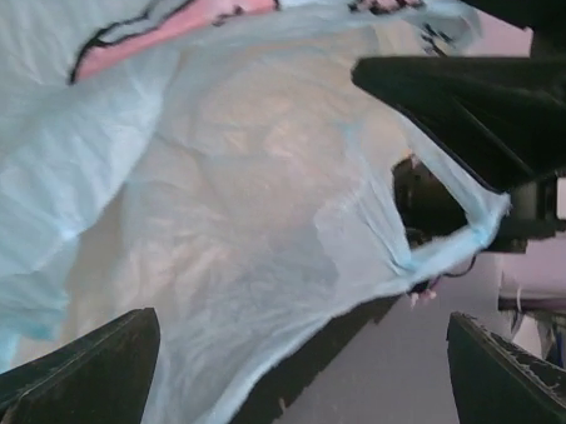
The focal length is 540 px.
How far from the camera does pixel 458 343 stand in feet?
0.420

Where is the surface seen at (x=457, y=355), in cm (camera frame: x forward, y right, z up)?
(12.8, 4.3, -3.5)

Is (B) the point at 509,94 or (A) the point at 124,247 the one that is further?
(A) the point at 124,247

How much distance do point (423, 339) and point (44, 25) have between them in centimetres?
47.9

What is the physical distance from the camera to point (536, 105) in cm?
17.3

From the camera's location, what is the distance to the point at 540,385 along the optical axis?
0.284 feet

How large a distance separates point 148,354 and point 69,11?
0.186 m

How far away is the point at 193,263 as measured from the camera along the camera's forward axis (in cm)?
33.4

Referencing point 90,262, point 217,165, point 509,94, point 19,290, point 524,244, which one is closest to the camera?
point 509,94

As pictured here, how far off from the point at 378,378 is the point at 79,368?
44.4 centimetres

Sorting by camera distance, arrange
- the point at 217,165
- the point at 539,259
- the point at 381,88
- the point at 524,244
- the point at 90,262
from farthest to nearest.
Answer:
the point at 539,259 → the point at 524,244 → the point at 217,165 → the point at 90,262 → the point at 381,88

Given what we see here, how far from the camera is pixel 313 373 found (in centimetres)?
42.1

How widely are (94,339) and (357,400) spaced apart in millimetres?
398

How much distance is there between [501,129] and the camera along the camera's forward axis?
0.630 ft

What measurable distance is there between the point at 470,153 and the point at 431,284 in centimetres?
41.6

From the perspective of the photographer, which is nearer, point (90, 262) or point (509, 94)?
point (509, 94)

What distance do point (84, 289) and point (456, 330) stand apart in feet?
0.680

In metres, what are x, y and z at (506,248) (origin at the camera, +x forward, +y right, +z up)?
(0.470, 0.203, -0.033)

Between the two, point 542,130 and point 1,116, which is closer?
point 542,130

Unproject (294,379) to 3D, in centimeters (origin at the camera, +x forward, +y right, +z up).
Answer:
(40.1, 1.0, -12.7)

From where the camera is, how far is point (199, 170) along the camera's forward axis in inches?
13.21

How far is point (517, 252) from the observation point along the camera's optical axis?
18.53 inches

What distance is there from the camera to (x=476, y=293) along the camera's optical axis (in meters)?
0.733
